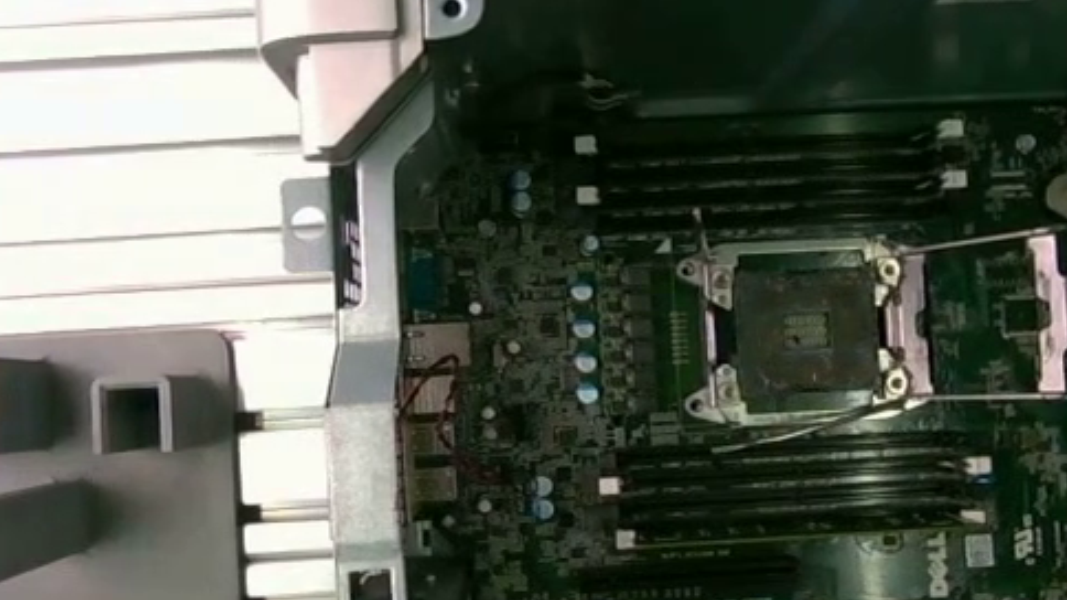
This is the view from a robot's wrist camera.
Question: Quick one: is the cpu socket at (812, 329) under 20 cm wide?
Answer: yep

